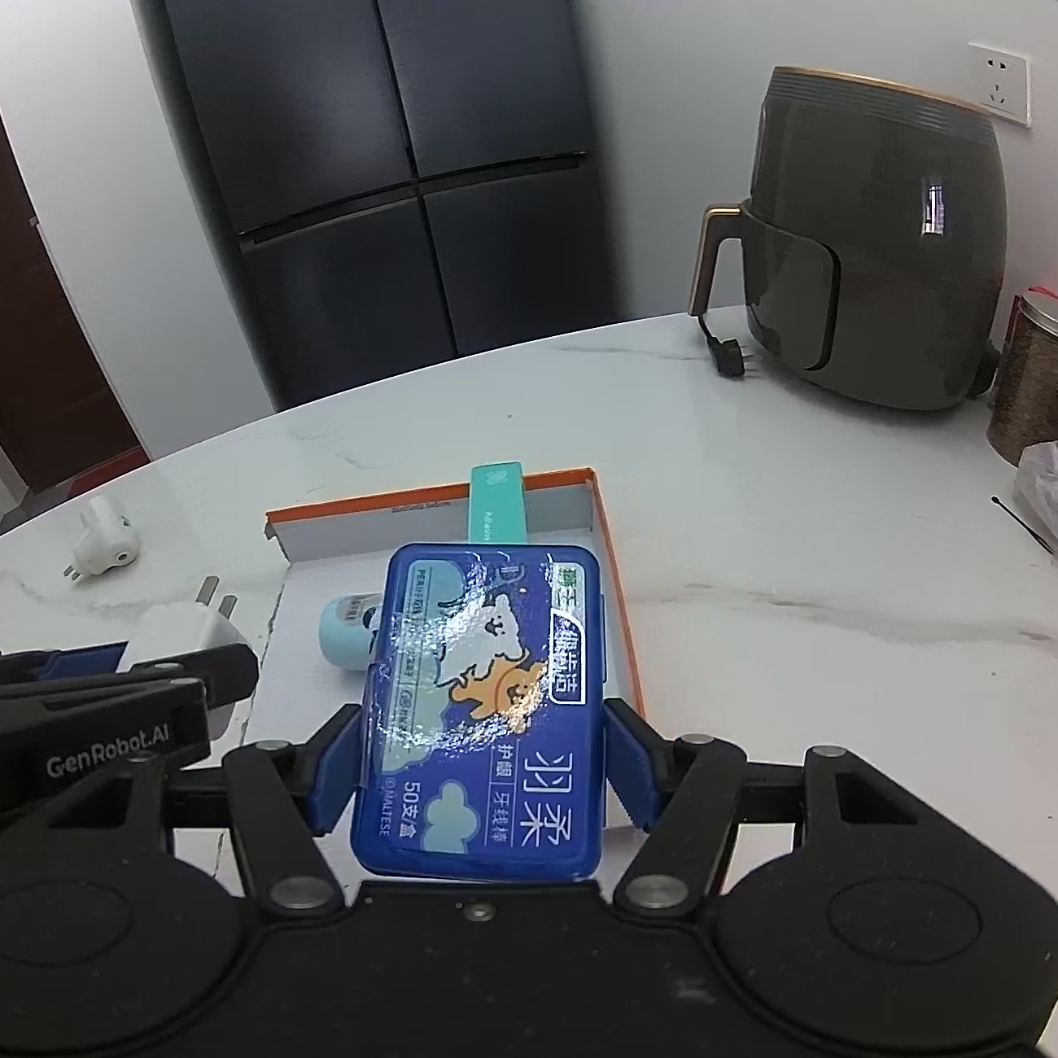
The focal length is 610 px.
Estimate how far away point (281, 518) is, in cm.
41.5
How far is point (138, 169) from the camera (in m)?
0.888
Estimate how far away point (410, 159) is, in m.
1.067
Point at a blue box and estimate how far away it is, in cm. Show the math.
Position in the image: (482, 747)
Opposite edges: (365, 710), (600, 714)
Span in the image = √((600 - 365)² + (714 - 710)²) = 235 px
Actual span ≈ 5.1 cm
Depth = focal length · actual span / span in the image = 610 · 5.1 / 235 = 13.2 cm
